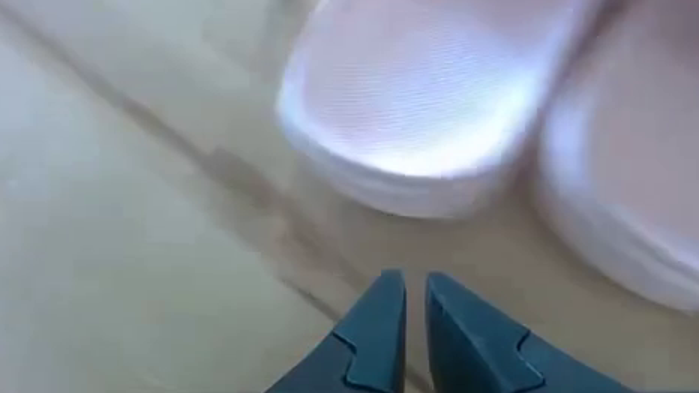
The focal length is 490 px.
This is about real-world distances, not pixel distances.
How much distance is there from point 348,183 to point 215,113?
0.069 meters

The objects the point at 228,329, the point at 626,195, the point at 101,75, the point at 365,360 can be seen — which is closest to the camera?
the point at 365,360

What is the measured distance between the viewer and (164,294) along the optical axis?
6.62 inches

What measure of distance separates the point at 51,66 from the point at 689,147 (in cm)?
23.4

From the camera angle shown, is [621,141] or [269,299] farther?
[269,299]

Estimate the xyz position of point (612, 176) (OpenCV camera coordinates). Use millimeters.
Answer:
(69, -5, 124)

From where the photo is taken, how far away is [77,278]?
0.578 feet

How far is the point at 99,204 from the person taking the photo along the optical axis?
185 mm

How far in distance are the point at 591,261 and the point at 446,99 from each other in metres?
0.066

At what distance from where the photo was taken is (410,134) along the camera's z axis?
0.141 meters

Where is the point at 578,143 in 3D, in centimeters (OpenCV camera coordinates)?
(6.2, -1.4, 12.9)

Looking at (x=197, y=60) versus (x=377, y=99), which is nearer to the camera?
(x=377, y=99)

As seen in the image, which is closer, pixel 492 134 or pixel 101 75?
pixel 492 134

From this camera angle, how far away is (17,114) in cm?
20.5

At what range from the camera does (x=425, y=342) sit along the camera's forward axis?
148 mm

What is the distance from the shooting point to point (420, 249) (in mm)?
158

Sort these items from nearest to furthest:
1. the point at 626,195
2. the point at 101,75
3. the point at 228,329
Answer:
1. the point at 626,195
2. the point at 228,329
3. the point at 101,75

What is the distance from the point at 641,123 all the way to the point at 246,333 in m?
0.133

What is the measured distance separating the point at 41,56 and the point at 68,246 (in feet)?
0.289

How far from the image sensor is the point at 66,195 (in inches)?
7.41

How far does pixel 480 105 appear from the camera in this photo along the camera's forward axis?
5.51 inches

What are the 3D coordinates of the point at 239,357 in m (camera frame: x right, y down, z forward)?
(-0.035, 0.052, 0.157)

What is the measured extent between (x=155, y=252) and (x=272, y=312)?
49mm
